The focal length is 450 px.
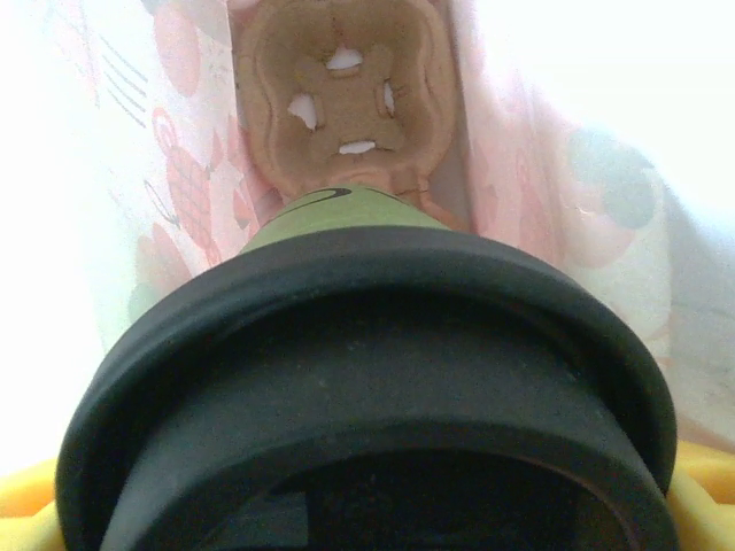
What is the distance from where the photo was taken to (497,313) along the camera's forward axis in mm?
60

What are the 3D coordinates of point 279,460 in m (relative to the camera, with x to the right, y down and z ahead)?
(-0.009, 0.018, 0.044)

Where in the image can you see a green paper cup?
(333, 212)

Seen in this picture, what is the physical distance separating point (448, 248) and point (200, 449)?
0.036 metres

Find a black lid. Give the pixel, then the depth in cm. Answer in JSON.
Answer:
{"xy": [368, 379], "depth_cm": 4.8}

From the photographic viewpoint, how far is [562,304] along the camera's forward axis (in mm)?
57

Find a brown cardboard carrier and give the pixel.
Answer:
(345, 80)

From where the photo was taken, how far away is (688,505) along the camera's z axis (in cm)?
6.1

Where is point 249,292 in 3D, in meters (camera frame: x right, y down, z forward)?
(-0.015, 0.002, 0.054)

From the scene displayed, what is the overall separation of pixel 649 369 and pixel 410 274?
3.7 centimetres

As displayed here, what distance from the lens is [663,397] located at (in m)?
0.063

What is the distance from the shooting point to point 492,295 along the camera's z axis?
57 millimetres

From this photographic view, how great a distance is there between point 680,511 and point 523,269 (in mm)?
41

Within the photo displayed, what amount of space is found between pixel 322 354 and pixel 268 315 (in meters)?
0.010

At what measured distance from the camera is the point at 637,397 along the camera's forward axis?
0.065 meters

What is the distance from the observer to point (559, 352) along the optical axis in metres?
0.063

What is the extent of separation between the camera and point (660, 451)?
0.067 metres
